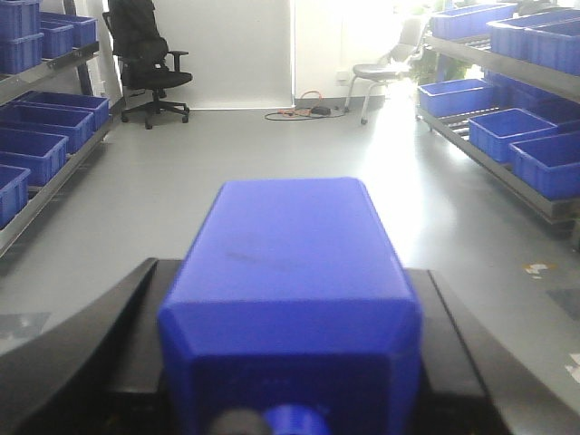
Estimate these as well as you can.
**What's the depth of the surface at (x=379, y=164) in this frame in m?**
2.7 meters

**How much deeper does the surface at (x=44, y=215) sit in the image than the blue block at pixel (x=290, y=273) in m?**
2.2 meters

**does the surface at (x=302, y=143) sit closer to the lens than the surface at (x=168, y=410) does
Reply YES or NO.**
NO

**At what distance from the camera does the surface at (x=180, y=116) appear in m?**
3.7 meters

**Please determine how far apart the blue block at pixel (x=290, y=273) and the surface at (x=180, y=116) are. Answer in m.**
3.7 meters

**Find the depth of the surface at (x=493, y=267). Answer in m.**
1.8 meters

